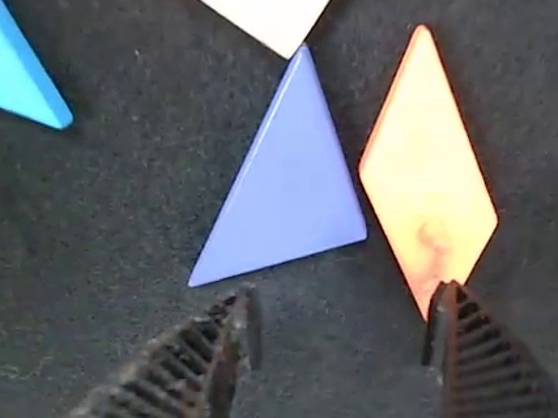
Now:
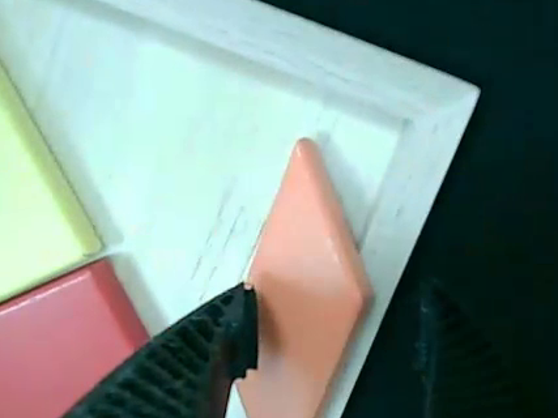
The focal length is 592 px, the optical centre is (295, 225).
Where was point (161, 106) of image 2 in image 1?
out of view
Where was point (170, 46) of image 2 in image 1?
out of view
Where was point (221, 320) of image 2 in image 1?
on the gripper
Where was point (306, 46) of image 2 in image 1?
out of view
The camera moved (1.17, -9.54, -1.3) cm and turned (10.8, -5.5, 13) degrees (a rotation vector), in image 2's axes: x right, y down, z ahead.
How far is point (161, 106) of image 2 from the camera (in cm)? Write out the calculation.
Match in image 1: out of view, so can't triangulate
Estimated depth ≈ 12.5 cm
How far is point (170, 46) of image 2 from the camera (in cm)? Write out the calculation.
Match in image 1: out of view, so can't triangulate
Estimated depth ≈ 12.2 cm
